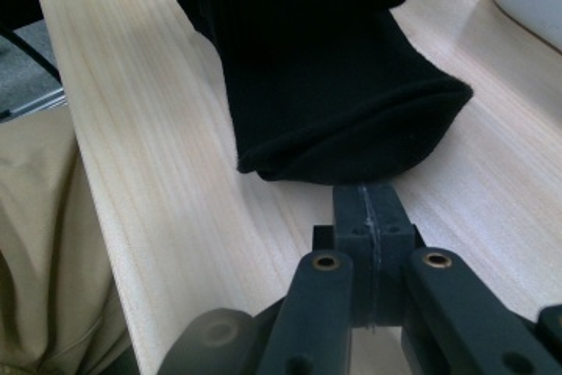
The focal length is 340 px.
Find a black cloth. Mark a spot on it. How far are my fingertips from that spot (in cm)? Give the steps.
Where the fingertips would meet: pixel (357, 207), depth ≈ 11.2 cm
Black cloth: pixel (348, 67), depth ≈ 12.6 cm
Ahead = object depth − fingertip depth = 12.6 − 11.2 = 1.4 cm
Right of the fingertips ≈ -0.2 cm
Down from the fingertips ≈ -5.1 cm
Straight-line distance = √(ahead² + right² + down²) = √(1.4² + (-0.2)² + (-5.1)²) = 5.3 cm
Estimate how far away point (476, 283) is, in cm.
6.1
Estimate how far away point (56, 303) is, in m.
0.22
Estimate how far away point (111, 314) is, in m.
0.25
